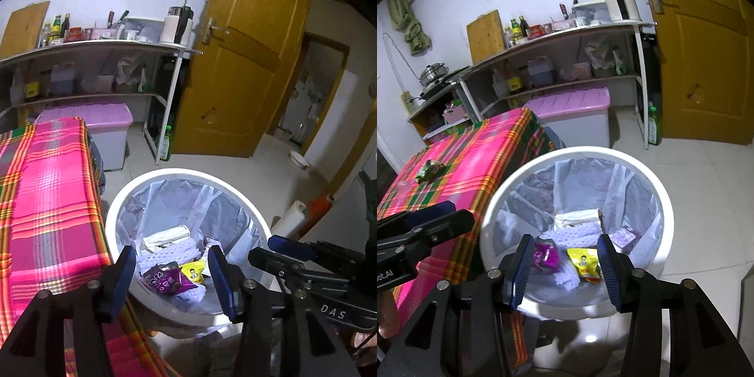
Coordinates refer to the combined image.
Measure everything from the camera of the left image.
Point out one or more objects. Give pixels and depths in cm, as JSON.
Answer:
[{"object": "pink plaid tablecloth", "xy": [53, 188], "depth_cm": 17.0}, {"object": "white trash bin", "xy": [114, 208], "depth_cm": 20.5}]

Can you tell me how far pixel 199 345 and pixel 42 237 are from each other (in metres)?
0.59

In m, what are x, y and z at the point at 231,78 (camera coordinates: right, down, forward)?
(0.293, -0.716, 0.983)

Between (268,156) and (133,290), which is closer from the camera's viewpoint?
(133,290)

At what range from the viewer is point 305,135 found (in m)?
2.89

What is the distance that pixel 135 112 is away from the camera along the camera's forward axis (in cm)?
124.1

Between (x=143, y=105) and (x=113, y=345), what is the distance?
1394 millimetres

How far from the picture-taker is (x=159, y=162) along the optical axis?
110.3 centimetres

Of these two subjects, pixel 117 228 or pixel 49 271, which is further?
pixel 117 228

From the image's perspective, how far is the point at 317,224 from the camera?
21.83 inches

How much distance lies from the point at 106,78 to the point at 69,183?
0.99m

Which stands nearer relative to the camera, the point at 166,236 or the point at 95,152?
the point at 166,236

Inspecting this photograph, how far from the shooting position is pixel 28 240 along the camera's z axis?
0.12m

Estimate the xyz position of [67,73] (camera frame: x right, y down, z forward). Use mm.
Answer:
(-673, -699, 697)

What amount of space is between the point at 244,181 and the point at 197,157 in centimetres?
39.2

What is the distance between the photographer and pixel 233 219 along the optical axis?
0.32m

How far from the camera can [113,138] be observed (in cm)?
80.3

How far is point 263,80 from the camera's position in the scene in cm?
105.8
